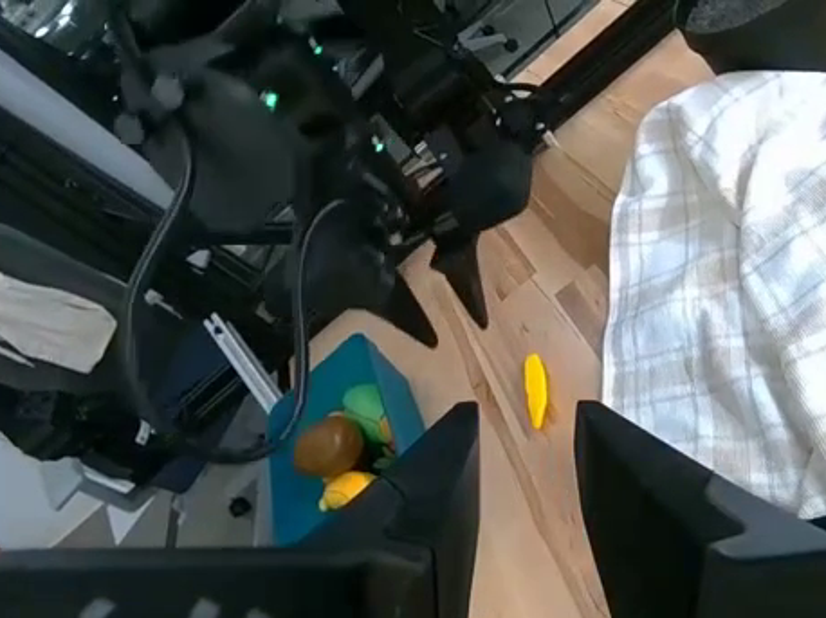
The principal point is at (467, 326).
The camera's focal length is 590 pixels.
Output the position of the brown ball relative to the camera: x, y, z in centimetres, axes x right, y down, z forward.
Answer: (-12.2, 10.1, 47.7)
